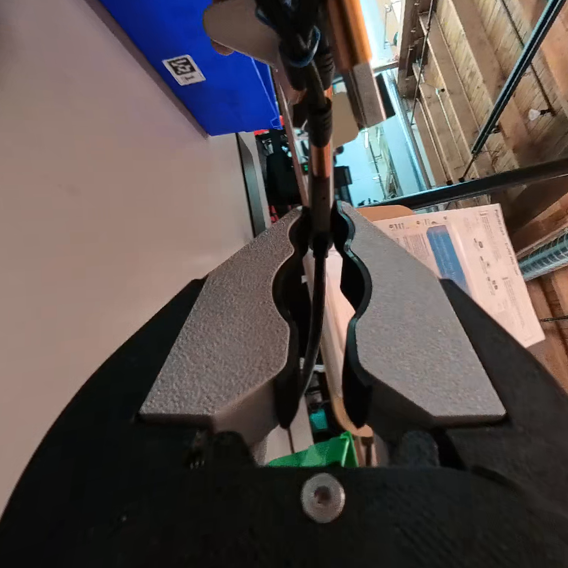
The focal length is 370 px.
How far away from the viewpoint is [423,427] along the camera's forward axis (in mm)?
64

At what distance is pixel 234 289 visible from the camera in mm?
93

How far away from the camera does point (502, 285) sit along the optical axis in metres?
0.674

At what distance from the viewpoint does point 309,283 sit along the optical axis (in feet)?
1.837

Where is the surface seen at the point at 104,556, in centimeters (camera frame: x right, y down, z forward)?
(-2.1, 3.2, 5.1)

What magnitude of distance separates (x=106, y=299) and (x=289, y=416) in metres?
0.199

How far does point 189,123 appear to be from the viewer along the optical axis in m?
0.451

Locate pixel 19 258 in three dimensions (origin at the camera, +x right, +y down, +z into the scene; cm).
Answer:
(-12.4, -1.4, 19.1)

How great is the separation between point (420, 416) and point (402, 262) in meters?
0.044

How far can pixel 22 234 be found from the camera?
7.66 inches

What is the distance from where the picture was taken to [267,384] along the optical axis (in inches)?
2.83

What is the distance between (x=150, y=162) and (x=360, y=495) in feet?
1.123

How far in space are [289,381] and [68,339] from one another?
17.5 centimetres

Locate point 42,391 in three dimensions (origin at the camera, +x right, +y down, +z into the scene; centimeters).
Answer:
(-11.0, 4.7, 19.2)

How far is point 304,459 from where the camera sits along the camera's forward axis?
0.415 metres

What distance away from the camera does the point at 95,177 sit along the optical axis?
0.258 meters
